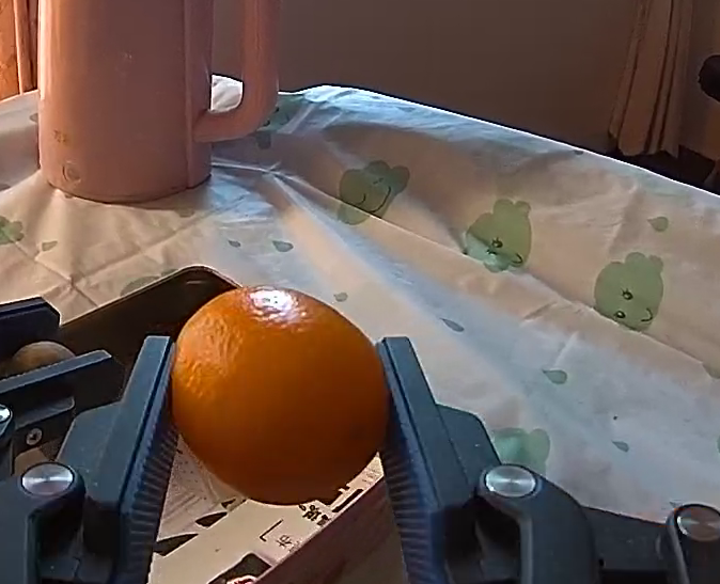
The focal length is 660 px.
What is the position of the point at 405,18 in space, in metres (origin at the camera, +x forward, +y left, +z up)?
(1.462, -0.120, 0.642)

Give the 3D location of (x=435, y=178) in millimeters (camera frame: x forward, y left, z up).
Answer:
(444, -52, 76)

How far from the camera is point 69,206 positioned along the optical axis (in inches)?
17.07

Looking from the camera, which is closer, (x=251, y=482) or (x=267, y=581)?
(x=251, y=482)

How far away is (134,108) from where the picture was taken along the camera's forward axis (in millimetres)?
416

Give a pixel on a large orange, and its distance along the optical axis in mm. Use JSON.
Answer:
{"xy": [281, 392], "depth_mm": 101}

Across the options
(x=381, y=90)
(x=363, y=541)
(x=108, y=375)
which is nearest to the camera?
(x=108, y=375)

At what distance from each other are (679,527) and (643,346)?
0.31 m

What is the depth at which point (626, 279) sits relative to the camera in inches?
15.00

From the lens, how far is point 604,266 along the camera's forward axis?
15.26 inches

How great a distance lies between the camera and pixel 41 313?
18.2 centimetres

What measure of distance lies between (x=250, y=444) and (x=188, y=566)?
15.9 centimetres

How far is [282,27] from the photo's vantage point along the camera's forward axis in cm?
127.9

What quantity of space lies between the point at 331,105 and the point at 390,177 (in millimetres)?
88

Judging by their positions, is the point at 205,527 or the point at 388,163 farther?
the point at 388,163

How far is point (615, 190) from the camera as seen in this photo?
405mm

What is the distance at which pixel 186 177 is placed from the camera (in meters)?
0.47

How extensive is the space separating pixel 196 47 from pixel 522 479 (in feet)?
1.34
